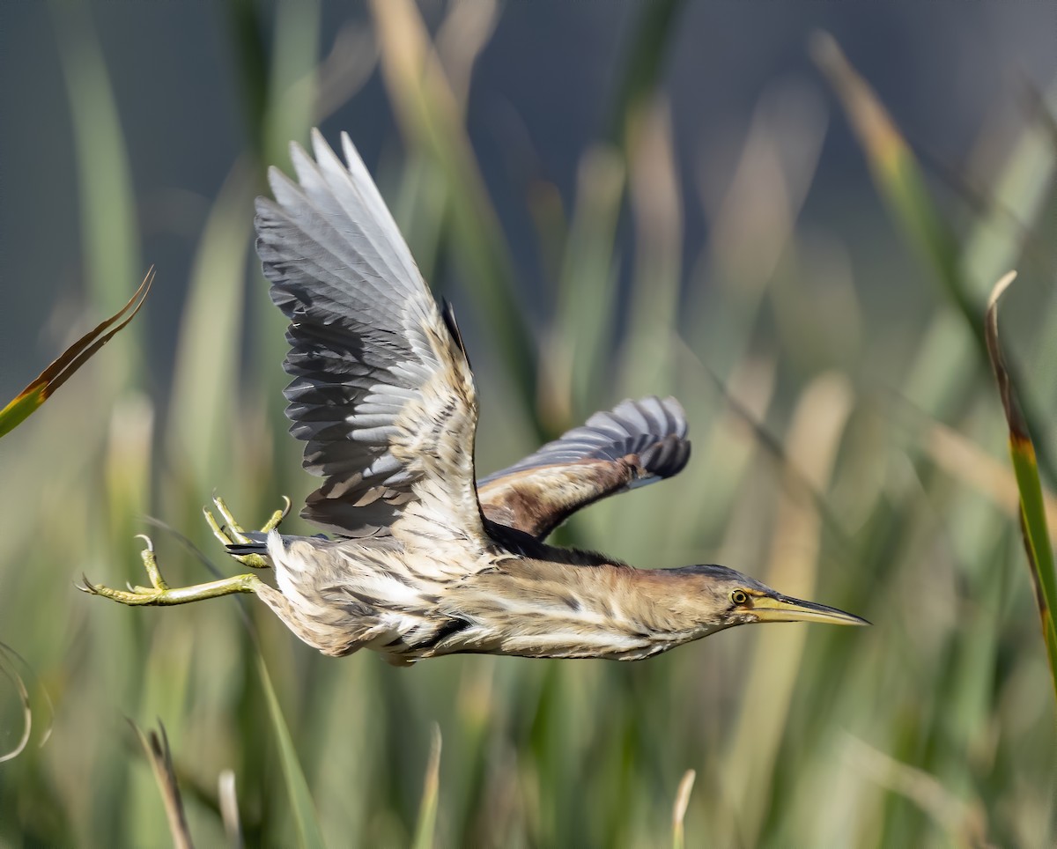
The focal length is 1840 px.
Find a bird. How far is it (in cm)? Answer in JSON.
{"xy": [424, 474], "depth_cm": 73.8}
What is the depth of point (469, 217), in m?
0.786
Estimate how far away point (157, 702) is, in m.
0.877
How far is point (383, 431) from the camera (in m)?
0.738
